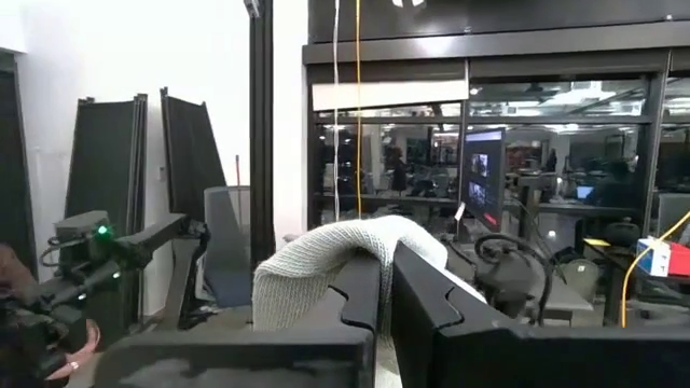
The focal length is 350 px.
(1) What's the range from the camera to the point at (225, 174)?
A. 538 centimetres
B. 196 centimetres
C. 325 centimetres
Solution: C.
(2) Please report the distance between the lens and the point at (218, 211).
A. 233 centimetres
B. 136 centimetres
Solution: A.
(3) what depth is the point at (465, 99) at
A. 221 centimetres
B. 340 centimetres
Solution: B.
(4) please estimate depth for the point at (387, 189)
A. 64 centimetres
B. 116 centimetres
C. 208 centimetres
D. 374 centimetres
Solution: D.
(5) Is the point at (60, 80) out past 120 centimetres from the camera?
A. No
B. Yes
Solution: B.
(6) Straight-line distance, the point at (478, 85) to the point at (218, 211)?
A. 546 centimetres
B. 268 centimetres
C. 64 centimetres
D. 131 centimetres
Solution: B.
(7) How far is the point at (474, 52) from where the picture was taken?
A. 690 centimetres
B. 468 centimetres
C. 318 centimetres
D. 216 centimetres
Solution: C.
